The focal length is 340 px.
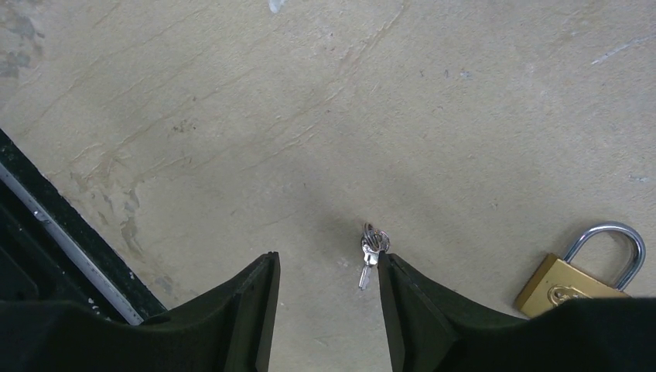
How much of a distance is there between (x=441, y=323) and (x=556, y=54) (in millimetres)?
141

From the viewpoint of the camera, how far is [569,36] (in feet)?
0.47

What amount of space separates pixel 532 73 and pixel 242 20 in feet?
0.46

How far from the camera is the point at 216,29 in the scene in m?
0.17

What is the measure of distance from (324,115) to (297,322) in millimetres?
116

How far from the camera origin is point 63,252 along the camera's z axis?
0.21m

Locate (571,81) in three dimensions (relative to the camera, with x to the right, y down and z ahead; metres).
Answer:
(0.105, -0.048, 0.147)

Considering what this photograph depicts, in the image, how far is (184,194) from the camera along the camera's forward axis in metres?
0.19

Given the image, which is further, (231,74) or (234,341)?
(231,74)

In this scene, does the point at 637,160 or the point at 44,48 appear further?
the point at 44,48

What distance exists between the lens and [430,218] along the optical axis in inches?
6.63

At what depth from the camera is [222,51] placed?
17.3 cm

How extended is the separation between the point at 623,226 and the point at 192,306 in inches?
6.88

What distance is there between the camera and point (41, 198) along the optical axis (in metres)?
0.21

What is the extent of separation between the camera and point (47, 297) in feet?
0.70

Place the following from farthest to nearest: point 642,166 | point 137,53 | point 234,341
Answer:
point 137,53 → point 642,166 → point 234,341

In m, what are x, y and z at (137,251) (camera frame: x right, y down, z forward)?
(-0.121, 0.037, 0.205)
